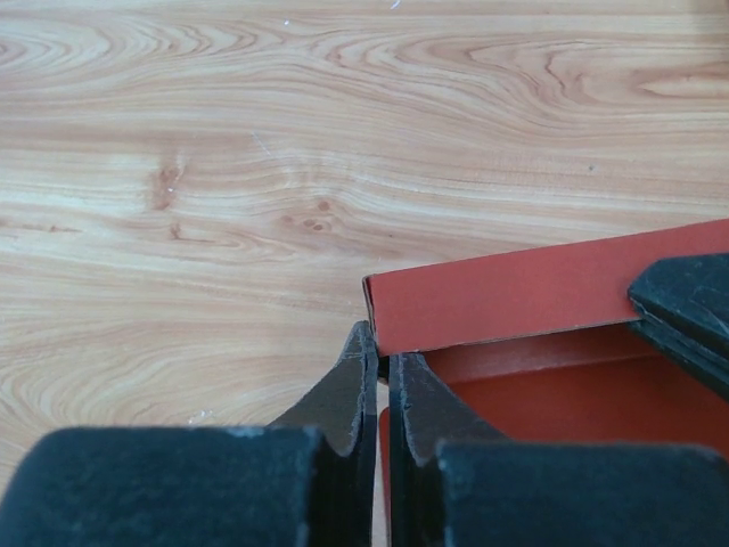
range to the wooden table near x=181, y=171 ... 268 mm.
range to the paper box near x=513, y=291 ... 118 mm.
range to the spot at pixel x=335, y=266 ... 226 mm.
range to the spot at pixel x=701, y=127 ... 208 mm.
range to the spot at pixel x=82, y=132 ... 296 mm.
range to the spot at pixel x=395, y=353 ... 117 mm.
